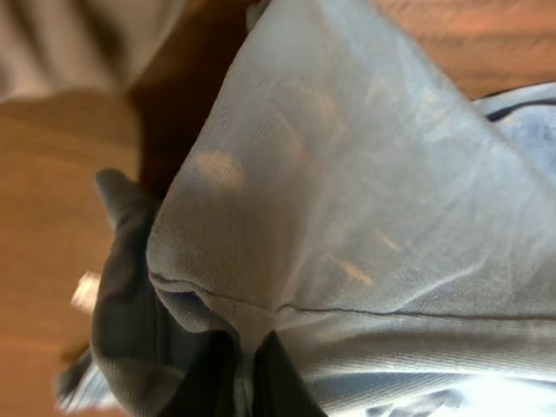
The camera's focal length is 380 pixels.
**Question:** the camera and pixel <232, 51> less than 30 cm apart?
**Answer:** Yes.

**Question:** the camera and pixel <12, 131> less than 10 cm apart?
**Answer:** No.

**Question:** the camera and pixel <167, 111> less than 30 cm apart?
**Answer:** Yes.

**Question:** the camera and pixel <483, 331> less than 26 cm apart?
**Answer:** Yes.

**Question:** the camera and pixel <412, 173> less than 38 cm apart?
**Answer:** Yes.

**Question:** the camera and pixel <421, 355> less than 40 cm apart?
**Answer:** Yes.

